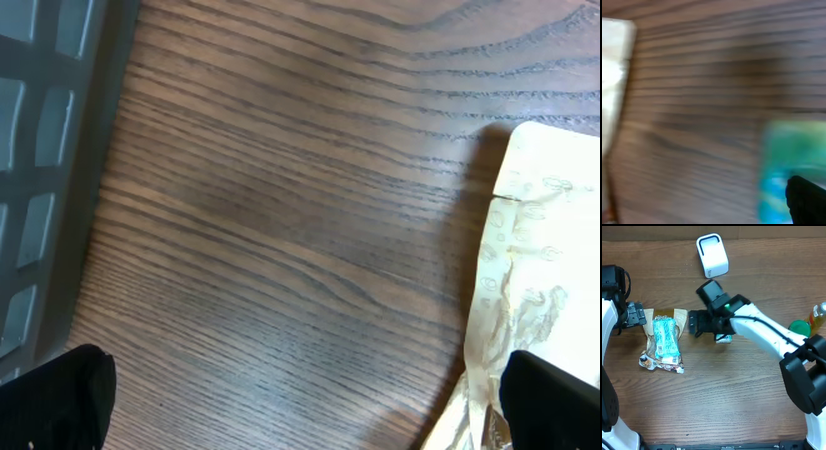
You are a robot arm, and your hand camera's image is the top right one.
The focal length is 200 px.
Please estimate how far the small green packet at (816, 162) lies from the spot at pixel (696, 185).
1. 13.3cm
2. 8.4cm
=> 2
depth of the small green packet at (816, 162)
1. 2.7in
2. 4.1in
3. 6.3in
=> 2
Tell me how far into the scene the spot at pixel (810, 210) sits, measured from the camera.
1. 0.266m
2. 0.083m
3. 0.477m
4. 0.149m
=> 2
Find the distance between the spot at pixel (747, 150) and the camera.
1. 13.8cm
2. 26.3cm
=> 1
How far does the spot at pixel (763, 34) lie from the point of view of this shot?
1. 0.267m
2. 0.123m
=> 2
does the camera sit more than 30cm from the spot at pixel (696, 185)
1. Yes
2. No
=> 2
